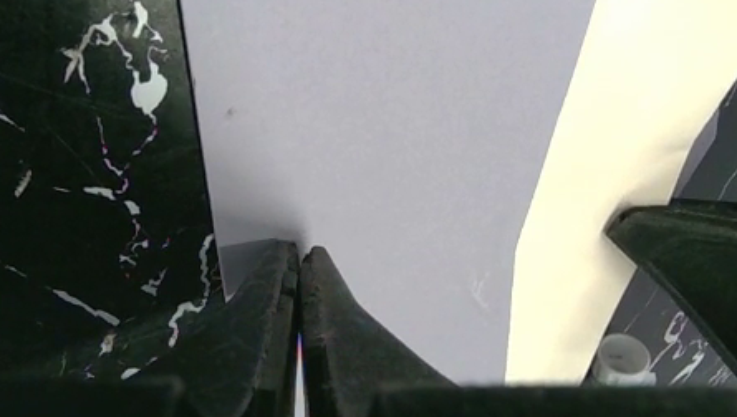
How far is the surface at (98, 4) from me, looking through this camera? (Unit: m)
roughly 0.095 metres

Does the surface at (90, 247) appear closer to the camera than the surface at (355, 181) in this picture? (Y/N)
Y

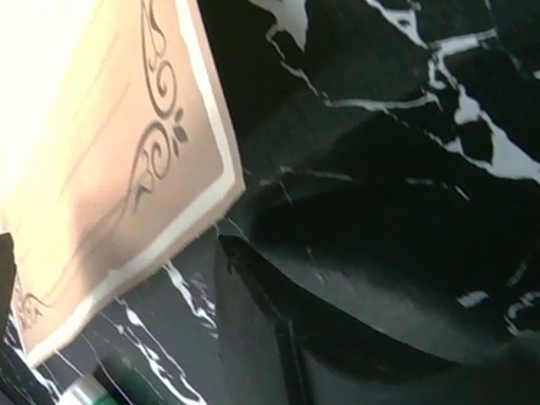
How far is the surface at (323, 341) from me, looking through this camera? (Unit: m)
roughly 0.084 metres

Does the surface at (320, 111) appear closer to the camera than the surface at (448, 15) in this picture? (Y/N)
N

